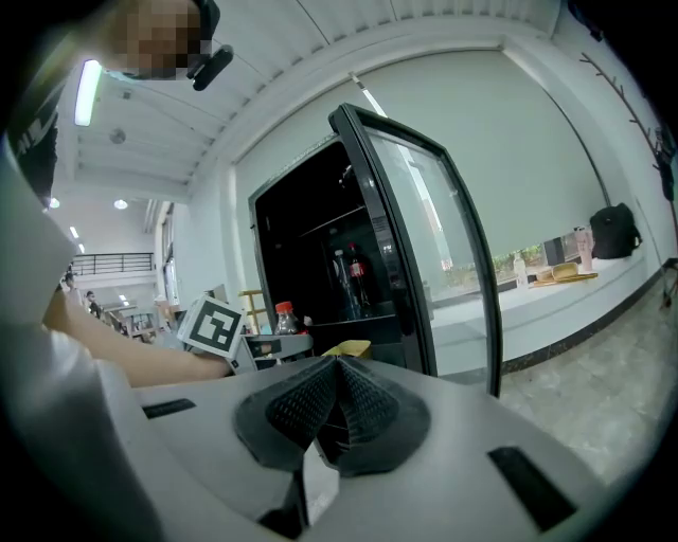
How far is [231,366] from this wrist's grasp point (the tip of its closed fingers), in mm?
153

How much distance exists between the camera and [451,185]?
0.383 m

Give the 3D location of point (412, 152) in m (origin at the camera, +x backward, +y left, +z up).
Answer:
(-0.338, -0.191, 0.312)

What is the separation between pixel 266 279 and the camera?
42.4cm

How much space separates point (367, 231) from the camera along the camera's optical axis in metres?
0.575

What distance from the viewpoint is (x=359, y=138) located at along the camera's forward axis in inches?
8.61

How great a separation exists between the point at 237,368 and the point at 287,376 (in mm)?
149

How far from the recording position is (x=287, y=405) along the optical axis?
60 mm

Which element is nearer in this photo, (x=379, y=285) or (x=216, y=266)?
(x=379, y=285)

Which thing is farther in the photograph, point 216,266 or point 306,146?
point 216,266

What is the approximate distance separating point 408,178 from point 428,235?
0.137 metres

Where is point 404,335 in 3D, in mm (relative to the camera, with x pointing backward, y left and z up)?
(-214, -94, -91)

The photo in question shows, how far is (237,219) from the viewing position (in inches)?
62.67

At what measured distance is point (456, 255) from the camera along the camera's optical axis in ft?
1.221

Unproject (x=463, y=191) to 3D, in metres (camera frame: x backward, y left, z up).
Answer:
(-0.372, -0.367, 0.241)

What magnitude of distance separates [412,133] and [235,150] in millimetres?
2292

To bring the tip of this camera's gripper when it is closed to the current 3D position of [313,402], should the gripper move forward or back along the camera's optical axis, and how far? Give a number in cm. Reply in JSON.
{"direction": "back", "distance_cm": 3.0}

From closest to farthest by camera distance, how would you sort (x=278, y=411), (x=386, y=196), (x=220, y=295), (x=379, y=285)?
1. (x=278, y=411)
2. (x=386, y=196)
3. (x=379, y=285)
4. (x=220, y=295)

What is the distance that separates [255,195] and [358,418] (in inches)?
22.03

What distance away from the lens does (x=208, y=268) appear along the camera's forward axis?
1.591m

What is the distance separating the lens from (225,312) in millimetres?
175

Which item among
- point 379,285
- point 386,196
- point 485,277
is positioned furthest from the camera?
point 379,285

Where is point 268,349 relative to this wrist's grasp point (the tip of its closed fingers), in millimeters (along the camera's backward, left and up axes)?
(-95, 92, -56)

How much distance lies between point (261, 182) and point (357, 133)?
162.8 cm

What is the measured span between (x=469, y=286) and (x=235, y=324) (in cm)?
53.9

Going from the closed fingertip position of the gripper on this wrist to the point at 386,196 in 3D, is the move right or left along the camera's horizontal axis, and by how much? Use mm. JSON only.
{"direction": "right", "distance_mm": 74}

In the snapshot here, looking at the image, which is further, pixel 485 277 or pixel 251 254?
pixel 251 254
